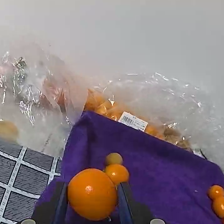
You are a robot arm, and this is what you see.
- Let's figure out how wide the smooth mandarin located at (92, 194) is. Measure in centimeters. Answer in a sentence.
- The span of the smooth mandarin located at (92, 194) from edge to edge is 3.1 cm.
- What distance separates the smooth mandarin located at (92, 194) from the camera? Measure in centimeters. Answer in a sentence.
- The smooth mandarin located at (92, 194) has a depth from the camera of 10.5 cm.
